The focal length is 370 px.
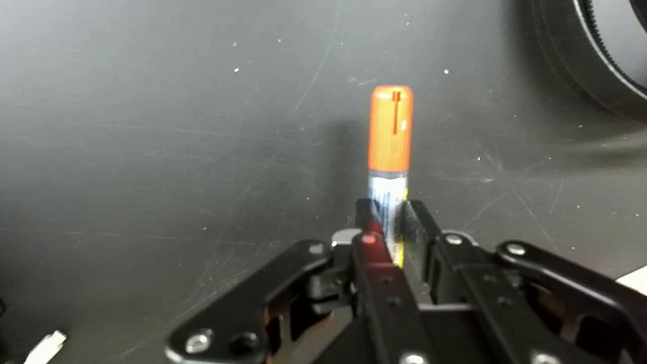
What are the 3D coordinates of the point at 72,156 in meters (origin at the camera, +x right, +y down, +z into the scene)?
(-0.140, -0.015, 0.206)

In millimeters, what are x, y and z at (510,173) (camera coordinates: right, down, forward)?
(122, -7, 245)

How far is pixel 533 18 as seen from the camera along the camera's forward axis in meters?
0.218

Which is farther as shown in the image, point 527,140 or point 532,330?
point 527,140

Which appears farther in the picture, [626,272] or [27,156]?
[626,272]

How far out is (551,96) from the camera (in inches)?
9.20

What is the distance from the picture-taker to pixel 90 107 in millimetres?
200

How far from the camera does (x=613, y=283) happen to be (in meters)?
0.104

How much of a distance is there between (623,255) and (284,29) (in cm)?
29.0

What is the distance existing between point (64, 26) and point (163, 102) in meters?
0.057

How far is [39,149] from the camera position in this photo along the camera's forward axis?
0.202 meters

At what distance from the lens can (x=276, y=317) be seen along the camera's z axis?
99mm

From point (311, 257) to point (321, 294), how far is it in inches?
0.55

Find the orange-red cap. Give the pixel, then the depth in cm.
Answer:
(390, 128), 16.0 cm

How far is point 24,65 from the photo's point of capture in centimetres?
19.0

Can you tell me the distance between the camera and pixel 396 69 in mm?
216

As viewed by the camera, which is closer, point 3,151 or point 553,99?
point 3,151

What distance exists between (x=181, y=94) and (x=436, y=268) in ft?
0.524
